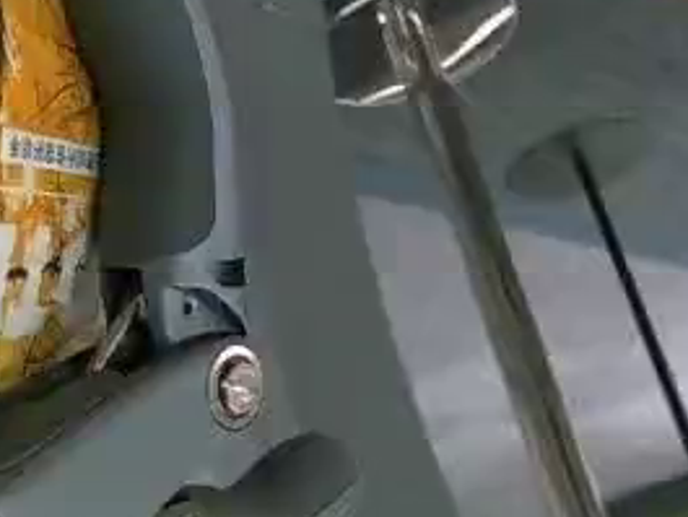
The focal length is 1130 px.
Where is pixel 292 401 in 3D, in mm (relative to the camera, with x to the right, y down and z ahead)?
(-59, 150, 1203)

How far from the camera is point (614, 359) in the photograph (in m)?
4.061

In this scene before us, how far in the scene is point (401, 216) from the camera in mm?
2601

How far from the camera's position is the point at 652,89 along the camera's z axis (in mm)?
2320

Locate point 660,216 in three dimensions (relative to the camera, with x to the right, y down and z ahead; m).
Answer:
(0.757, -0.107, 2.956)

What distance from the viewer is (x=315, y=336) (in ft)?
4.198

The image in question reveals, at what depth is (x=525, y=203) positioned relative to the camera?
2.654 meters

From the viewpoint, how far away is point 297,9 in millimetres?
1534

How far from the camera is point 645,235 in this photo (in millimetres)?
3053

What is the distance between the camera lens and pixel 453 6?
71.71 inches

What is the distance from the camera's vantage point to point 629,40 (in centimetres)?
212.3
